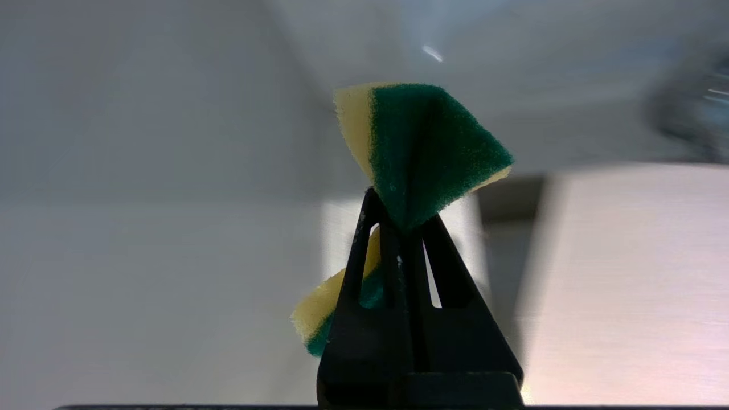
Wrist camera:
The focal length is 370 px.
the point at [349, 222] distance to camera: 506 millimeters
